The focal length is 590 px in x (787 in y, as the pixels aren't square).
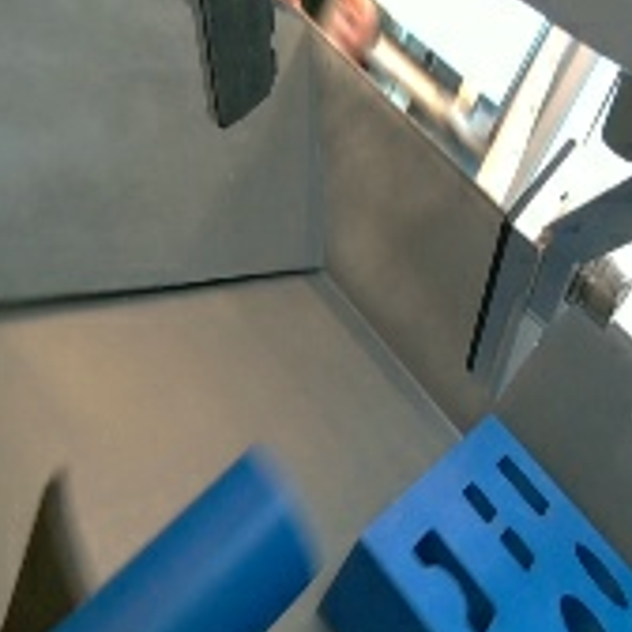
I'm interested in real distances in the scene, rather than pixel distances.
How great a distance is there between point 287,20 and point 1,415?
43.1 centimetres

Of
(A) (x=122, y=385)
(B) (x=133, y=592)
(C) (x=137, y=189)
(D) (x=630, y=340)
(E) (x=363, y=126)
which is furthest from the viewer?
(E) (x=363, y=126)

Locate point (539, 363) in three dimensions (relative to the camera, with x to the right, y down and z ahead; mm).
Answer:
(205, 32, 532)

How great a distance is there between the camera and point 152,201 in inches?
17.60

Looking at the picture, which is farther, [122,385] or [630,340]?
[630,340]

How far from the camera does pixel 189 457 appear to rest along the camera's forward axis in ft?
1.18

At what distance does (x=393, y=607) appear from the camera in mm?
306

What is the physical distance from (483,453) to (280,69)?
34.8 centimetres

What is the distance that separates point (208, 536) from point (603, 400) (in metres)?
0.44

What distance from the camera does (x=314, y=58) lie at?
0.65 m

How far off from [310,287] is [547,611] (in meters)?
0.32

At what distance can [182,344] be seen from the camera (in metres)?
0.43

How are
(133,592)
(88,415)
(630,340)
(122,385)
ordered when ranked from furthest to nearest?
1. (630,340)
2. (122,385)
3. (88,415)
4. (133,592)

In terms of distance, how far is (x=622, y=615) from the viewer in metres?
0.40

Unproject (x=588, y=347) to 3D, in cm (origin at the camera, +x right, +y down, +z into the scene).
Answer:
(24.3, 2.1, 51.6)

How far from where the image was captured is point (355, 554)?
0.32m

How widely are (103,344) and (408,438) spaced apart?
259 millimetres

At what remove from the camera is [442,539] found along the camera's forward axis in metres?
0.35

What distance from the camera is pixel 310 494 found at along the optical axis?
395 millimetres

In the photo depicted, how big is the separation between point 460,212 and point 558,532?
0.25 metres

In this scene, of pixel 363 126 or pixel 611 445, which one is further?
pixel 363 126

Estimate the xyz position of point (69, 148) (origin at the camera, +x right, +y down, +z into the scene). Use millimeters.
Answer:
(-164, -84, 393)

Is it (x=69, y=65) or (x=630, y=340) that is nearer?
(x=69, y=65)
